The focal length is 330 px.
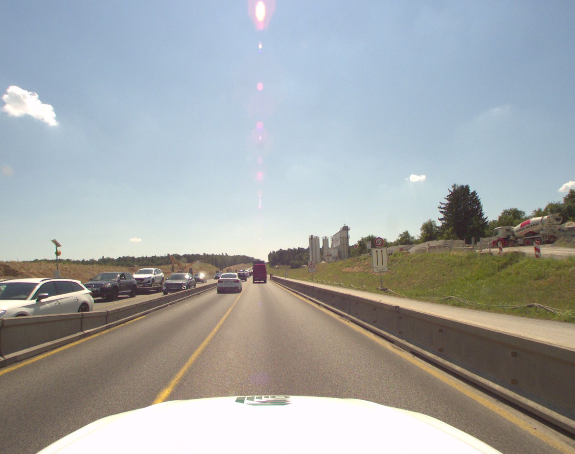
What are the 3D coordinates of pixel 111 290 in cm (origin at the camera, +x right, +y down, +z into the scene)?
(-1020, 358, 1813)

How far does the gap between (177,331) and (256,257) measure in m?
65.9

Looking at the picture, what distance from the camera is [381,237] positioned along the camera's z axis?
93.7 ft

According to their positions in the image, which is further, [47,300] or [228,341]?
[47,300]

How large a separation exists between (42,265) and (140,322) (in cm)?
6899

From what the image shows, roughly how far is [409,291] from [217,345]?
62.1ft

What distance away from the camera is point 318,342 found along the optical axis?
690 centimetres

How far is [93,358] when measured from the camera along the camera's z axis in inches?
219

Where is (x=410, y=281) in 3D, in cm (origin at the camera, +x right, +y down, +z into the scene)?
(1078, 487, 3035)

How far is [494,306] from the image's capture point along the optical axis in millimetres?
15366

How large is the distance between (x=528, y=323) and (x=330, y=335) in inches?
241

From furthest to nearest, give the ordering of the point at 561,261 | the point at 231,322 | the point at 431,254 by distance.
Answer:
the point at 431,254, the point at 561,261, the point at 231,322

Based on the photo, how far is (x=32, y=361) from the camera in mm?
5334

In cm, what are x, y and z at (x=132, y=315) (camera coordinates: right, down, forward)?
(-524, 293, 1054)

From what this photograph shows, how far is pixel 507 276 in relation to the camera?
2102 centimetres

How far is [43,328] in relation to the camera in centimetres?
606

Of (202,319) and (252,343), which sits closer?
(252,343)

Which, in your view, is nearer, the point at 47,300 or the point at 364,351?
the point at 364,351

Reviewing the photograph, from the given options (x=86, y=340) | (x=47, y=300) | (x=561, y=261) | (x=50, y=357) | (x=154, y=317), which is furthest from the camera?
(x=561, y=261)

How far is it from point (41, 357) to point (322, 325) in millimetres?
6620

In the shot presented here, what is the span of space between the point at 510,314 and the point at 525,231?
143 feet

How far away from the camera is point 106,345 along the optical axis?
6.52 meters

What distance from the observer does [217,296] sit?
21.2 m
